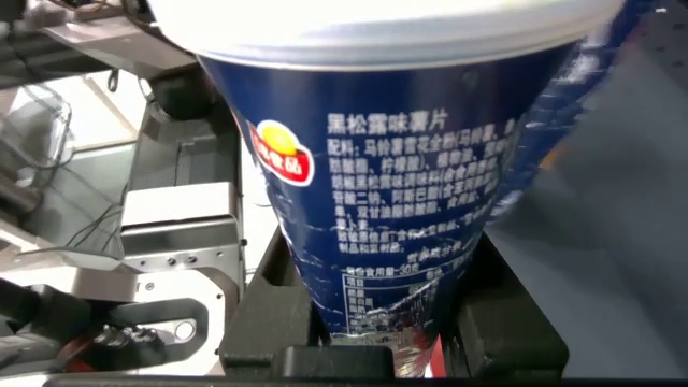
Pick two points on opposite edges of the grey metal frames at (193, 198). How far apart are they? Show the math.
Actual size ≈ 14.5 cm
Endpoints: (124, 198), (241, 198)
Size in the image = 241 − 124 = 117 px
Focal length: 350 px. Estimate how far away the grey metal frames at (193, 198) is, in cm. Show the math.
Distance = focal length × actual size ÷ size in the image = 350 × 14.5 ÷ 117 = 43.4 cm
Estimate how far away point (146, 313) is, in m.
0.390
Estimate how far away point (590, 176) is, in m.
0.301
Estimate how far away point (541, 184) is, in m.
0.300
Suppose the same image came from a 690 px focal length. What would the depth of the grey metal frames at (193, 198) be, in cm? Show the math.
Distance = focal length × actual size ÷ size in the image = 690 × 14.5 ÷ 117 = 85.5 cm
